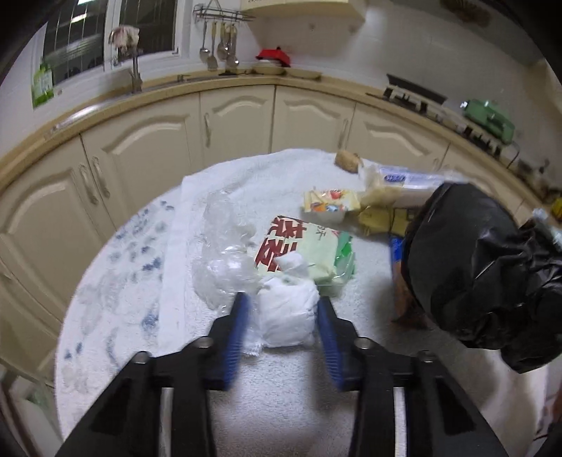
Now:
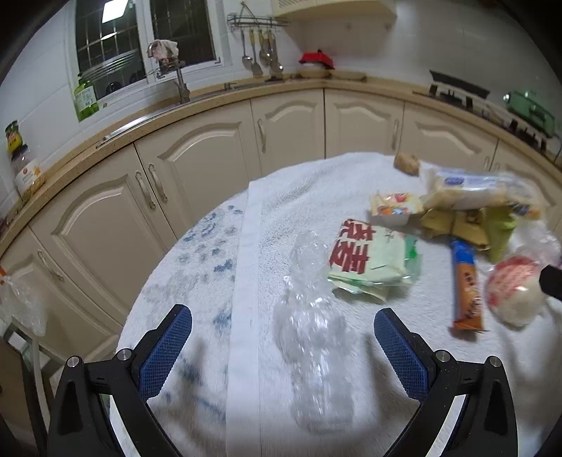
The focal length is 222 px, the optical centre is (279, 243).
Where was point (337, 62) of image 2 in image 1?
[294, 60]
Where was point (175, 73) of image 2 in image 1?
[131, 61]
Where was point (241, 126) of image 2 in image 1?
[188, 120]
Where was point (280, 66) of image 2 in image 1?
[236, 60]
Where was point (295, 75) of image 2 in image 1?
[249, 70]
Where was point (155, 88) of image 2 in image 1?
[110, 76]
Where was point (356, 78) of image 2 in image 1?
[310, 77]
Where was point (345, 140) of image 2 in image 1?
[295, 139]
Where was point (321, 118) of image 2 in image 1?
[272, 116]
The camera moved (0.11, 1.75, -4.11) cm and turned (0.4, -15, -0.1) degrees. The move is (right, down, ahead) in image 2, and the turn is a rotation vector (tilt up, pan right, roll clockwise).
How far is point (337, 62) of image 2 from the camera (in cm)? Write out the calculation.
Match in image 1: (294, 60)
Lens distortion: too large to triangulate
Depth by eye ≈ 113.0 cm
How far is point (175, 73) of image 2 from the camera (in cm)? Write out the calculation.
Match in image 1: (131, 61)
Lens distortion: too large to triangulate
Depth by eye ≈ 81.3 cm
